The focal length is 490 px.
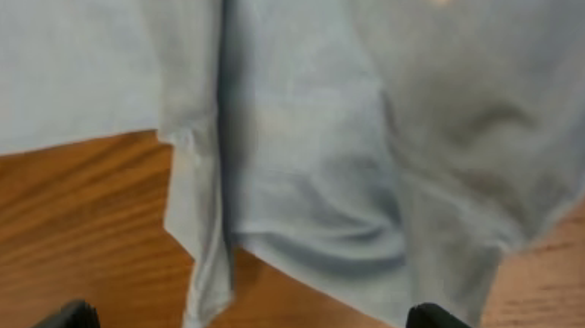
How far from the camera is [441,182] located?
0.660 feet

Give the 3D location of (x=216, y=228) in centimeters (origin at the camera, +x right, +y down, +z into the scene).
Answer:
(-3.1, 2.6, 19.9)

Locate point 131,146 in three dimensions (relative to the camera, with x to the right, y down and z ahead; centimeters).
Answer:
(-8.2, -0.9, 24.5)

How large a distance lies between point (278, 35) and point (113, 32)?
0.270ft

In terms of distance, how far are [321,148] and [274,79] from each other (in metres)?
0.035

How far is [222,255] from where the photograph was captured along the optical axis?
0.204 m

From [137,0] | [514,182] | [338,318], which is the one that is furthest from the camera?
[338,318]

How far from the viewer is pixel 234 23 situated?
0.205m

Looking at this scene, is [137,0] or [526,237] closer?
[526,237]

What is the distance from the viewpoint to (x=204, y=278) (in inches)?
7.79

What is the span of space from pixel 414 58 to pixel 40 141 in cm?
20.1

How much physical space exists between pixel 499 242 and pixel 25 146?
0.243 meters

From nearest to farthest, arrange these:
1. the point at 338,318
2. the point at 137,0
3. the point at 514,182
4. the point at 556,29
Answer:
the point at 556,29 → the point at 514,182 → the point at 137,0 → the point at 338,318

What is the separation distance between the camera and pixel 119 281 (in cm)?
28.0

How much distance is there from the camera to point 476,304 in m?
0.196

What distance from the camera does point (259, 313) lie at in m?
0.256

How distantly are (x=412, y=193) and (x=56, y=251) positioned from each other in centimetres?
21.2

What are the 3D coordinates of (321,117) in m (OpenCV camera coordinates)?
(0.012, -0.019, 0.207)

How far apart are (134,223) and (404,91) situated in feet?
0.516

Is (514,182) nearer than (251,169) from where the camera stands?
Yes

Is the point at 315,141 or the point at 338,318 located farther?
the point at 338,318

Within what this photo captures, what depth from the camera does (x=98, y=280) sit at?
0.285 m

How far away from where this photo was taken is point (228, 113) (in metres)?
0.219
